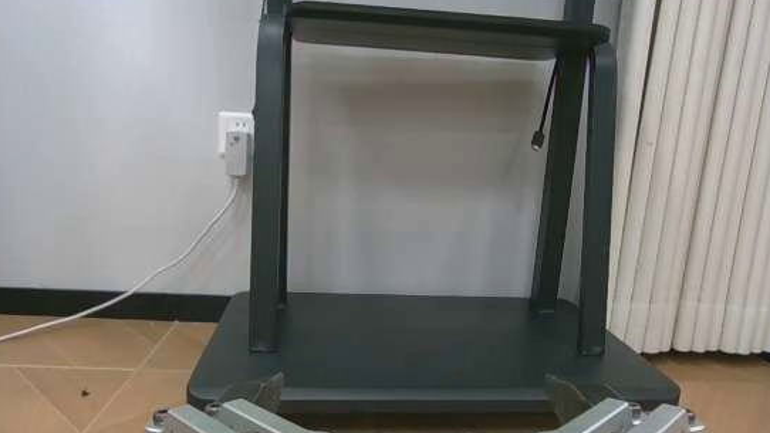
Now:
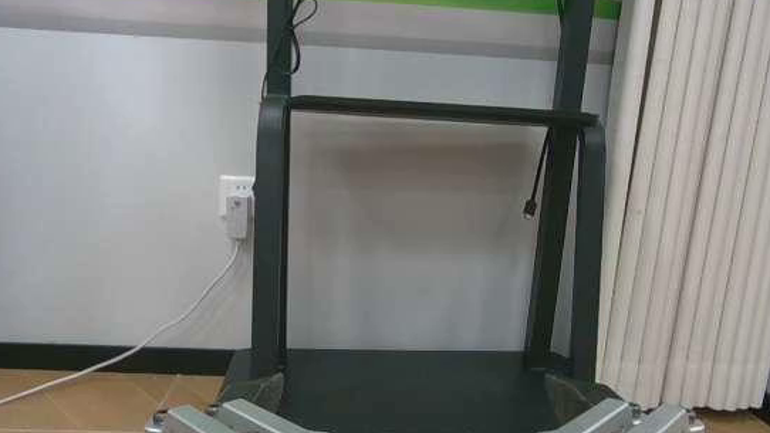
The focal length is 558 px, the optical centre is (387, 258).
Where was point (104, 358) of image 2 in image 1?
[98, 301]
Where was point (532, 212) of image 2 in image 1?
[539, 144]
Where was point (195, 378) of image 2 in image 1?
[191, 324]
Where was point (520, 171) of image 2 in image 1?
[527, 109]
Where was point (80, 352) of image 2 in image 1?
[73, 296]
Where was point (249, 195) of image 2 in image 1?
[248, 130]
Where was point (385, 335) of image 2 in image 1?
[388, 281]
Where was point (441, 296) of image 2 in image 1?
[445, 239]
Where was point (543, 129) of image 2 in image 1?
[551, 62]
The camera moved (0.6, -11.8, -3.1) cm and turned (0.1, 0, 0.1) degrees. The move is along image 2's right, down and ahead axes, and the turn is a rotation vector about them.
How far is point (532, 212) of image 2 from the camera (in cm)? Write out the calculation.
Match in image 1: (539, 144)
Lens distortion: small
Corrected for the turn = (539, 144) rotated by (-0.1, 0, -0.1) degrees = (539, 145)
Shift in y = 145 - 212 = -67 px
Pixels from centre = 145 - 258 = -113 px
Depth = (focal length × move down - pixels from centre × move ahead) / shift = (558 × (-11.8) - (-113) × (-3.1)) / (-67) = (-6584.4 - 350.3) / (-67) = -6934.7 / (-67) = 103.5 cm
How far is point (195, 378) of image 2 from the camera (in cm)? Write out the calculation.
Match in image 1: (191, 324)
Lens distortion: small
Corrected for the turn = (191, 324) rotated by (-0.1, 0, -0.1) degrees = (191, 325)
Shift in y = 325 - 378 = -53 px
Pixels from centre = 325 - 258 = 67 px
Depth = (focal length × move down - pixels from centre × move ahead) / shift = (558 × (-11.8) - 67 × (-3.1)) / (-53) = (-6584.4 - (-207.7)) / (-53) = -6376.7 / (-53) = 120.3 cm
